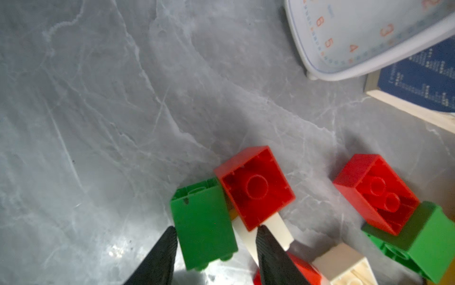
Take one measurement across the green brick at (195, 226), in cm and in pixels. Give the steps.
Real size ≈ 3.1 cm
Edge pixels: (176, 232), (230, 217)
Size in the image = sqrt((230 - 176)^2 + (232 - 217)^2) = 56 px
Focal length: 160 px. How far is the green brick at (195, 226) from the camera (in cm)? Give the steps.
Distance = focal length * real size / size in the image = 160 * 3.1 / 56 = 8.9 cm
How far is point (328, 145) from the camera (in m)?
0.137
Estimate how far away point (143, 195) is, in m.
0.118
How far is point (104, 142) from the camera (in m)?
0.117
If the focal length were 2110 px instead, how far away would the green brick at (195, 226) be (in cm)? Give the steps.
Distance = focal length * real size / size in the image = 2110 * 3.1 / 56 = 116.8 cm
